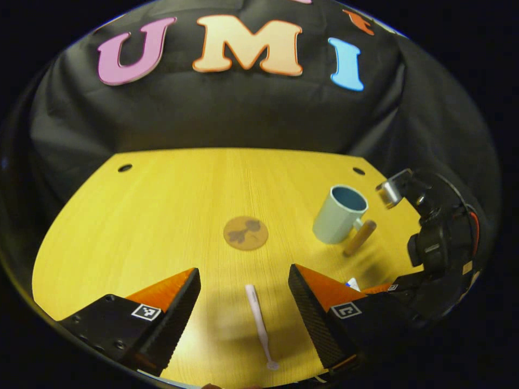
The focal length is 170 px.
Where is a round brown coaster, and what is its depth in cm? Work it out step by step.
Position in the image: (246, 233)
Endpoints: (224, 233), (268, 233)
Size in pixels = 268 - 224 = 44 px
True size: about 8.5 cm
Distance from the camera = focal length * true size / size in pixels = 170 * 8.5 / 44 = 32.8 cm
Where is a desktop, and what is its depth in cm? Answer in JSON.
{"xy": [157, 216], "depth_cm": 34.4}
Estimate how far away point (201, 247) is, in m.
0.29
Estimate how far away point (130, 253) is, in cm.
26.5
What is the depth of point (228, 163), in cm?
53.2
